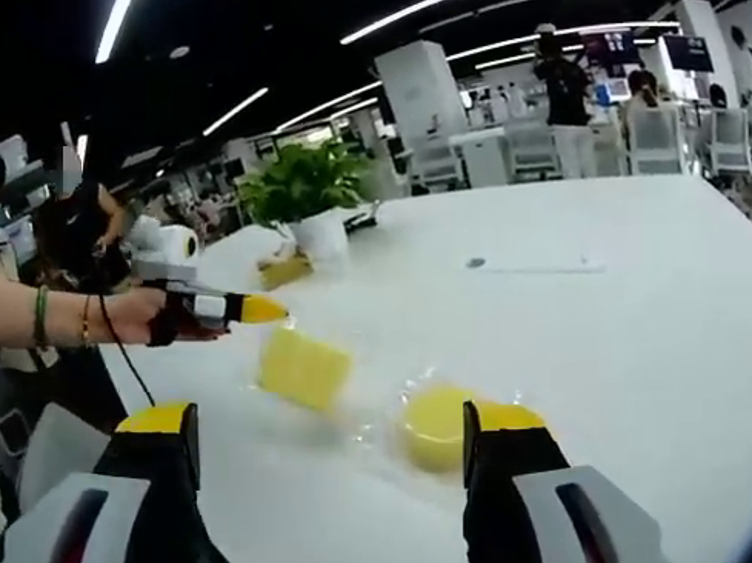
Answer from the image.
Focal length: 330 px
> Would `dist(the yellow silicone block at x=305, y=369) > dist(the potted plant at x=312, y=180)` evaluate to true, with dist measured from the camera?
no
> Suppose both were swapped for identical balls at the same spots. Which ball would appear larger, the potted plant at x=312, y=180 or the yellow silicone block at x=305, y=369?
the yellow silicone block
> A graduated filter darkens the photo progressively toward its bottom edge. Which of the potted plant at x=312, y=180 or the yellow silicone block at x=305, y=369 gets darkened more?
the yellow silicone block
